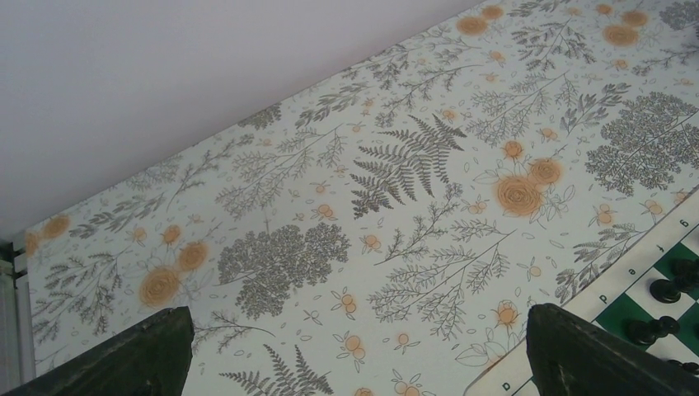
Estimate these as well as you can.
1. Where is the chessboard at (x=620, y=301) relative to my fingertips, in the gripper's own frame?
right: 22.0 cm; down: 13.1 cm; forward: 16.0 cm
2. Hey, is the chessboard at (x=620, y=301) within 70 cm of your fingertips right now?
yes
